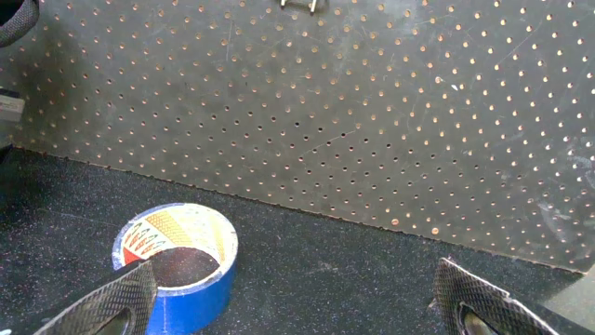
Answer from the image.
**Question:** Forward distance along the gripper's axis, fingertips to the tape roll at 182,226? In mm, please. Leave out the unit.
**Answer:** 127

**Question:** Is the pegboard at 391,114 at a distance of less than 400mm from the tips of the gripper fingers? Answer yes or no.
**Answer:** Yes.

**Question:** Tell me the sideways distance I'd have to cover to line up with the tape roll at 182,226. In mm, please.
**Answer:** 113 to the left

